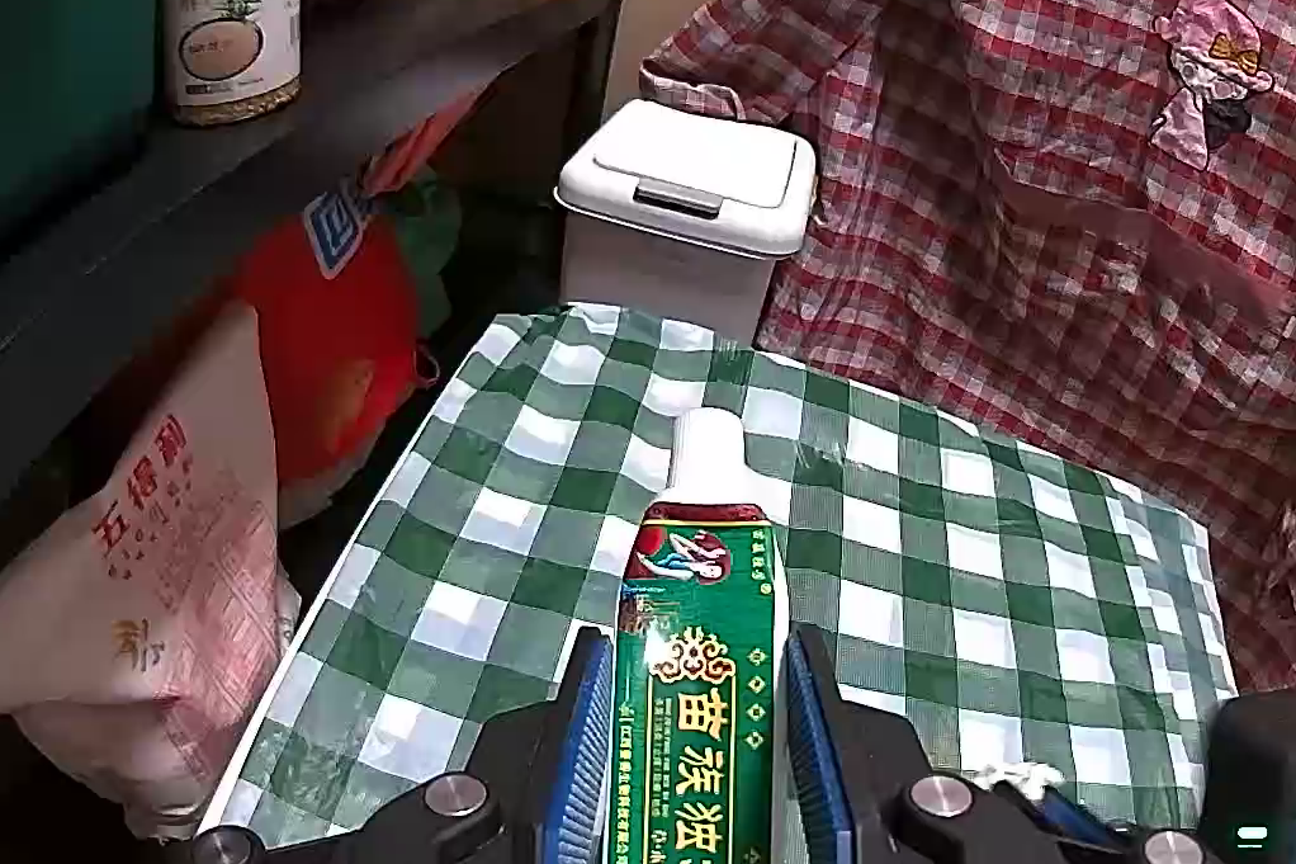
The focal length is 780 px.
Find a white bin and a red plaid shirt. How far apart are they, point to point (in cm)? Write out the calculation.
White bin: pixel (689, 207), depth ≈ 55.6 cm
Red plaid shirt: pixel (1210, 189), depth ≈ 54.0 cm
Gap across the image ≈ 44.9 cm
Depth gap = 55.6 - 54.0 = 1.6 cm
Distance = sqrt(gap across the image^2 + depth gap^2) = sqrt(44.9^2 + 1.6^2) = 44.9 cm
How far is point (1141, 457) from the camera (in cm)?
69.8
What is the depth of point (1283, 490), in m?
0.57
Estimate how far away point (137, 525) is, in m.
0.29
